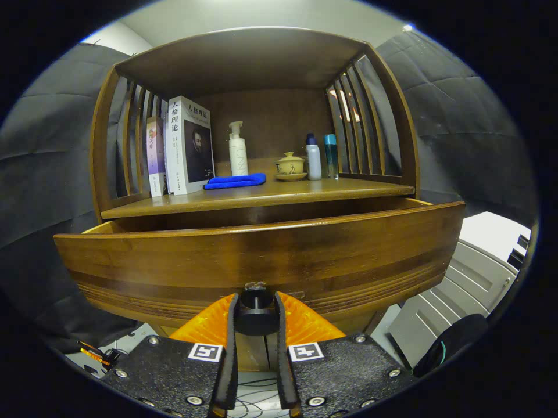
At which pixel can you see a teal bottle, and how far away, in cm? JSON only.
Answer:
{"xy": [332, 155], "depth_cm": 49.0}

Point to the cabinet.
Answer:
(251, 58)

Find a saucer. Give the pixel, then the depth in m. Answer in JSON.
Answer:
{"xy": [292, 176], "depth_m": 0.460}

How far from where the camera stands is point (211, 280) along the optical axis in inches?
5.66

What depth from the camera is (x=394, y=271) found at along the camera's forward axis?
0.544ft

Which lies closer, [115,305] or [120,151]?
[115,305]

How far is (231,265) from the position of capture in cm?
14.3

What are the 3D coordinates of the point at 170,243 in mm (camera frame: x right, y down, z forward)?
(-87, 32, 134)

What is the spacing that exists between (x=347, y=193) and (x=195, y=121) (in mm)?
394

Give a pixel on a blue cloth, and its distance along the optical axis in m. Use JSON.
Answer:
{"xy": [235, 181], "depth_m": 0.427}

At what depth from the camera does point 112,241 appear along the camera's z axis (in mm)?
126

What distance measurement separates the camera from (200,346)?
58 millimetres

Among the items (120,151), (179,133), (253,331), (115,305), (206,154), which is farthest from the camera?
(120,151)

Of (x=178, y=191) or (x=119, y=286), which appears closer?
(x=119, y=286)

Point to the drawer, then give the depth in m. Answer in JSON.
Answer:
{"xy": [259, 262], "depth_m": 0.145}

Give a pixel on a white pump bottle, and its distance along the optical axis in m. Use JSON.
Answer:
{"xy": [238, 150], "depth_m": 0.451}

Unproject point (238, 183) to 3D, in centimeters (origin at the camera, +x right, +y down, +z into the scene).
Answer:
(-9.2, -6.8, 42.1)

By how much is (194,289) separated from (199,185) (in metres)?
0.332

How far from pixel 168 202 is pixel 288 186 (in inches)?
8.53

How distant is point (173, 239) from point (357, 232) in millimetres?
151

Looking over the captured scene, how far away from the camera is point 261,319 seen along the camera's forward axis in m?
0.110

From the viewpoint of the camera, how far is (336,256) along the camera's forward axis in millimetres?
152

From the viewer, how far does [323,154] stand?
54.5cm
